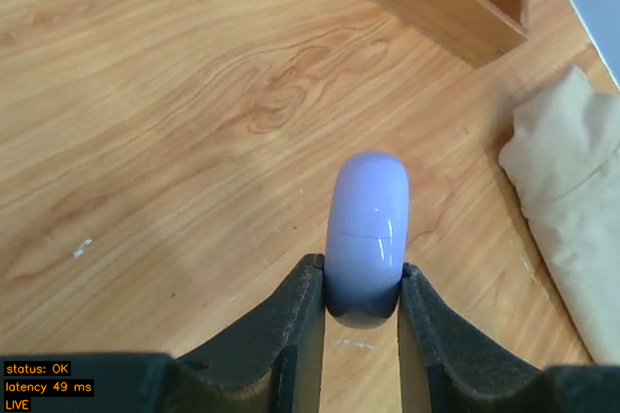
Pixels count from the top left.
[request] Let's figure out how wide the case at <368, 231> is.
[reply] around 0.019 metres
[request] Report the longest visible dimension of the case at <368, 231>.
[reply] around 0.044 metres
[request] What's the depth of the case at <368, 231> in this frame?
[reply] around 0.123 metres
